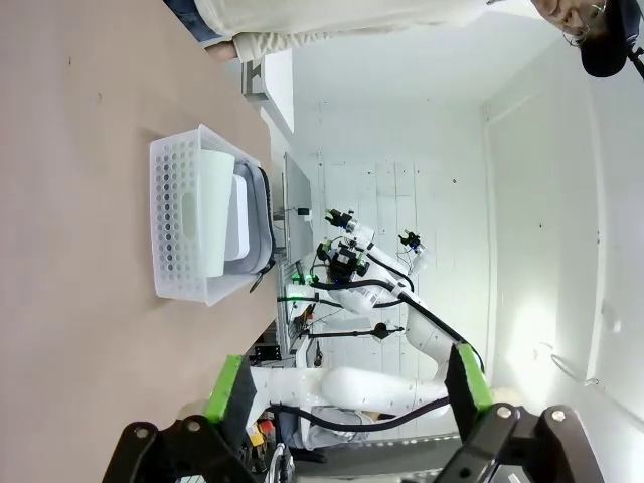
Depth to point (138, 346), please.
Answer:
359 millimetres
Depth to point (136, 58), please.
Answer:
343 millimetres
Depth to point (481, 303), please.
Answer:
3308 millimetres
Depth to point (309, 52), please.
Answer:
2396 millimetres
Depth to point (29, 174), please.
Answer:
206 millimetres
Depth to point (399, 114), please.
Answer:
3140 millimetres
